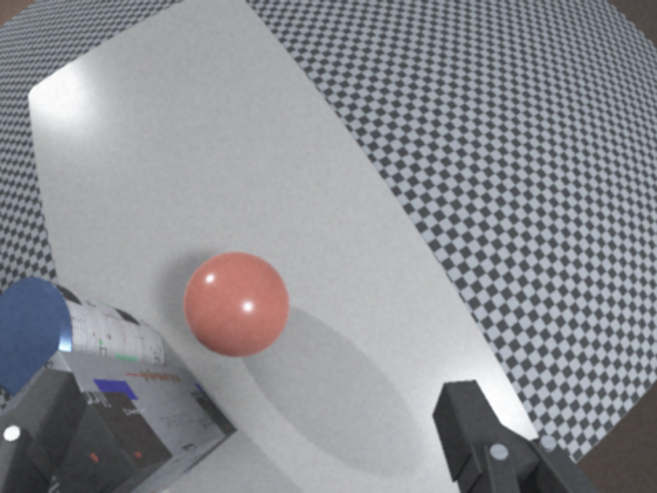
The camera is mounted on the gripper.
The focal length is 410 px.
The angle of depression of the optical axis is 71 degrees.
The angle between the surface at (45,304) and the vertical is 89 degrees.
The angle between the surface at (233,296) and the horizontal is 11 degrees.
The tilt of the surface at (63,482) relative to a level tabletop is 0 degrees.
